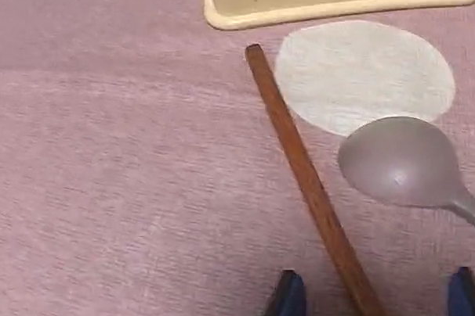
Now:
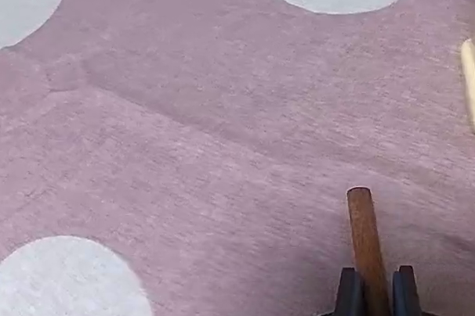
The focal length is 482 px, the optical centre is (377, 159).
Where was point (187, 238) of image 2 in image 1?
[5, 138]
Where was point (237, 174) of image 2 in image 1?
[38, 90]
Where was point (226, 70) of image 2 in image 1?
[36, 31]
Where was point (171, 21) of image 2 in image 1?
[1, 13]
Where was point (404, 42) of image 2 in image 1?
out of view
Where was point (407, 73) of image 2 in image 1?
out of view
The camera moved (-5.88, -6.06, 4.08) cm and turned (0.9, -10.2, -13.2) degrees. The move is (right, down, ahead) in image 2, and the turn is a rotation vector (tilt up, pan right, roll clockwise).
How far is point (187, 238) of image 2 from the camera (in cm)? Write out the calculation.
In image 1: (5, 138)
Lens distortion: too large to triangulate
Depth by eye ~ 13.5 cm
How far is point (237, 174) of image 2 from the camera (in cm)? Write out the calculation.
In image 1: (38, 90)
Lens distortion: too large to triangulate
Depth by eye ~ 15.1 cm
